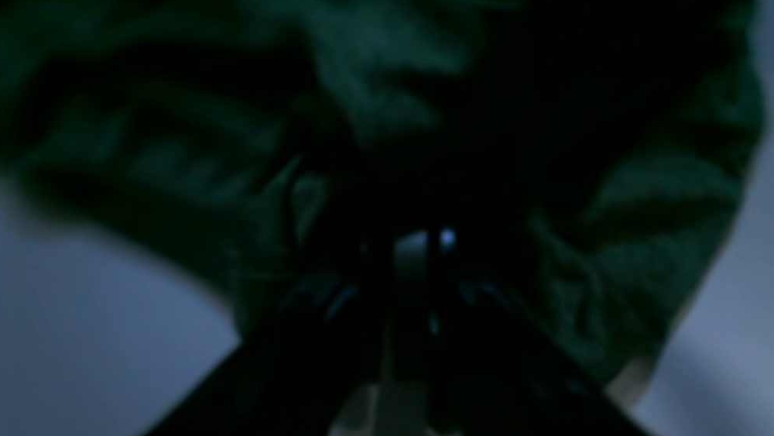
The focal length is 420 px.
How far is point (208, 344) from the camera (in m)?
0.125
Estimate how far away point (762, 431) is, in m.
0.102
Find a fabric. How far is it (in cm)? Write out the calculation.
Pixel: (217, 101)
Edges: (9, 183), (744, 183)
Span in pixels = 744 - 9 = 735 px
Actual span ≈ 22.5 cm
Distance from the camera = focal length * actual span / span in pixels = 420 * 22.5 / 735 = 12.9 cm
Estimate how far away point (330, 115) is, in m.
0.125
